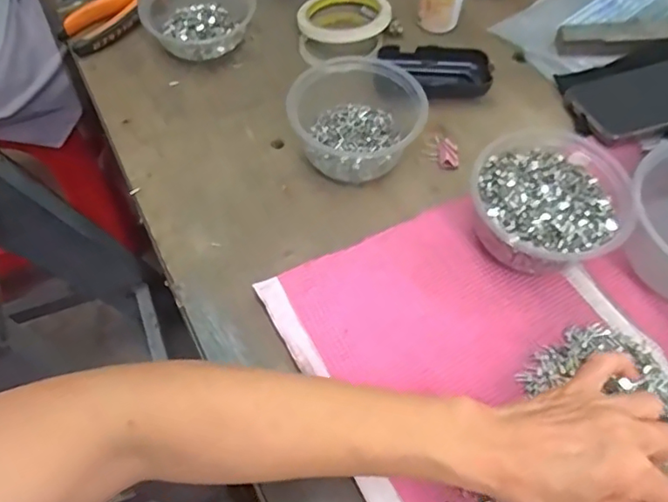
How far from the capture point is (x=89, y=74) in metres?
0.582

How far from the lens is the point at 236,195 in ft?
1.672

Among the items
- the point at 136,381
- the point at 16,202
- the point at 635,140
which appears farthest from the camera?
the point at 16,202

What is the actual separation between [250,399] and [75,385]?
9.6 centimetres

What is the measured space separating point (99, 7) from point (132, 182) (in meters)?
0.229

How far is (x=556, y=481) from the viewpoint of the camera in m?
0.329

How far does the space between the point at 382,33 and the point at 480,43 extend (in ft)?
0.351

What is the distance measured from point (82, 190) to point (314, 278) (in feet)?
3.027

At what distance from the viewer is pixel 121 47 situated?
59.8 centimetres

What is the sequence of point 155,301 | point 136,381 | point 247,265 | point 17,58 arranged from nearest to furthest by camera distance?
point 136,381 → point 247,265 → point 17,58 → point 155,301

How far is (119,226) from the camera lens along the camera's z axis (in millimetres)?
1320

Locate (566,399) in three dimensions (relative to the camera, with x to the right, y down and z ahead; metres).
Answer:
(0.140, 0.090, 0.363)

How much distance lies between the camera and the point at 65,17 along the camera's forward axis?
60.2 cm

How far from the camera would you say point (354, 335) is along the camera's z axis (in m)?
0.441

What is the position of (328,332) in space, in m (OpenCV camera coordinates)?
(-0.005, 0.061, 0.438)

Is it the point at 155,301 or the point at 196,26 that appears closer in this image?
the point at 196,26

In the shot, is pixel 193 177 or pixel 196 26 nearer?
pixel 193 177

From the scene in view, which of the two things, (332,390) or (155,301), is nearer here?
(332,390)

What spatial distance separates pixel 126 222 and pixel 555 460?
3.842 ft

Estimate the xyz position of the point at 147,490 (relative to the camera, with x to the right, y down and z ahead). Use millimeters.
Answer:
(-290, 372, 890)

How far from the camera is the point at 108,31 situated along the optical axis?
0.595 meters

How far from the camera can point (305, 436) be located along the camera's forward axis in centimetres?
32.3

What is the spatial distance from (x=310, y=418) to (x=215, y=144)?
1.017 feet
